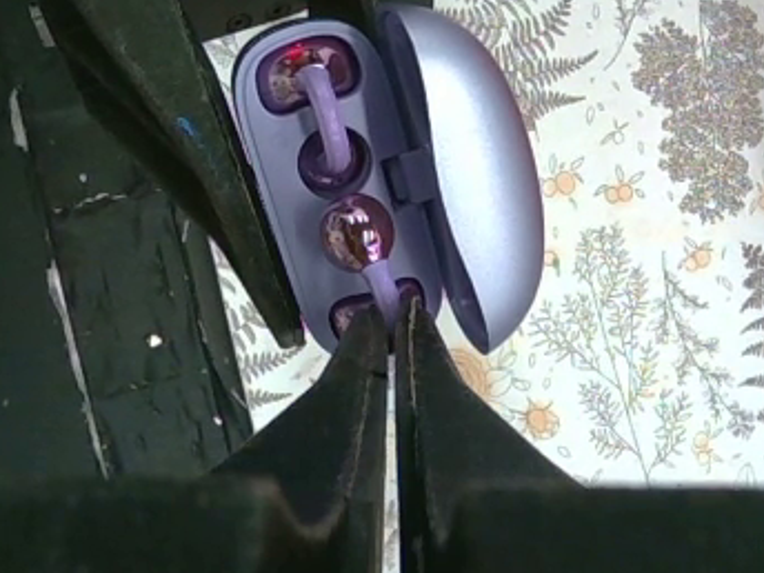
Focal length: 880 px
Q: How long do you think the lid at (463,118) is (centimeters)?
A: 5.6 centimeters
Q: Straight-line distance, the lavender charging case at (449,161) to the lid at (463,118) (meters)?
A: 0.007 meters
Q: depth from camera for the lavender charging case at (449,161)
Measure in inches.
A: 5.5 inches
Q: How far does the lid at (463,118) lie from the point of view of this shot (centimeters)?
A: 13.8 centimeters
